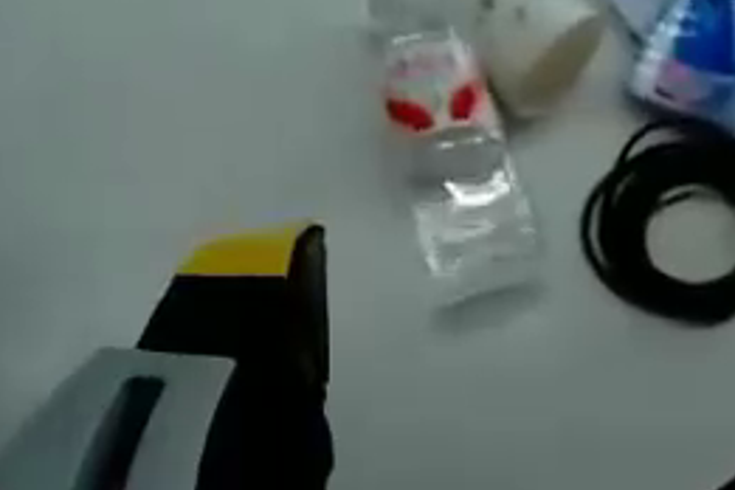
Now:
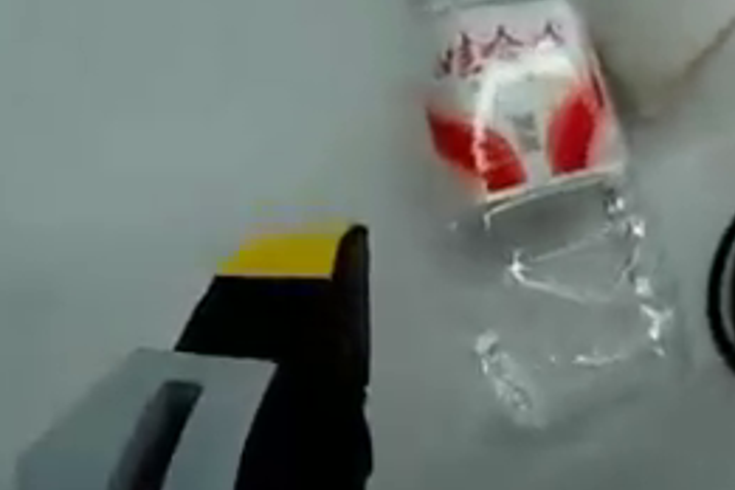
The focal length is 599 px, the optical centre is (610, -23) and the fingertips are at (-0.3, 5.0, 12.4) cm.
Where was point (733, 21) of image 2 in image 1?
[559, 43]
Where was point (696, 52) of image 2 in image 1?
[537, 63]
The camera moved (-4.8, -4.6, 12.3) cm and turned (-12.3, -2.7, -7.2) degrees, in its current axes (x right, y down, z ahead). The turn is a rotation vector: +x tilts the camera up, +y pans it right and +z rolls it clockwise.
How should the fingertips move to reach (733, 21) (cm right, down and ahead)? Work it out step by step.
Same point in image 1: (559, 43)
Lens distortion: small
With the camera's turn undone = (559, 43) rotated by (12.3, 2.7, 7.2) degrees = (588, -91)
Parallax in x = 588 - 733 = -145 px
Pixels from centre = 588 - 610 = -22 px
Depth = (focal length * move right - pixels from centre * move ahead) / parallax = (599 * (-4.8) - (-22) * 12.3) / (-145) = (-2875.2 - (-270.6)) / (-145) = -2604.6 / (-145) = 18.0 cm
Right of the camera = (x - centre x) * depth / focal length = (733 - 610) * 18.0 / 599 = 3.7 cm
Down from the camera = (y - centre y) * depth / focal length = (21 - (-23)) * 18.0 / 599 = 1.3 cm
From the fingertips = (right, down, depth) - fingertips = (3.7, 1.3, 18.0) - (-0.3, 5.0, 12.4) = (4.0, -3.7, 5.6) cm
Between the fingers? no
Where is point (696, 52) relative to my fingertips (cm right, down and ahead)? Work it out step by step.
Same point in image 1: (537, 63)
Lens distortion: small
With the camera's turn undone = (537, 63) rotated by (12.3, 2.7, 7.2) degrees = (564, -74)
Parallax in x = 564 - 696 = -132 px
Pixels from centre = 564 - 610 = -46 px
Depth = (focal length * move right - pixels from centre * move ahead) / parallax = (599 * (-4.8) - (-46) * 12.3) / (-132) = (-2875.2 - (-565.8)) / (-132) = -2309.4 / (-132) = 17.5 cm
Right of the camera = (x - centre x) * depth / focal length = (696 - 610) * 17.5 / 599 = 2.5 cm
Down from the camera = (y - centre y) * depth / focal length = (52 - (-23)) * 17.5 / 599 = 2.2 cm
From the fingertips = (right, down, depth) - fingertips = (2.5, 2.2, 17.5) - (-0.3, 5.0, 12.4) = (2.8, -2.8, 5.1) cm
Between the fingers? no
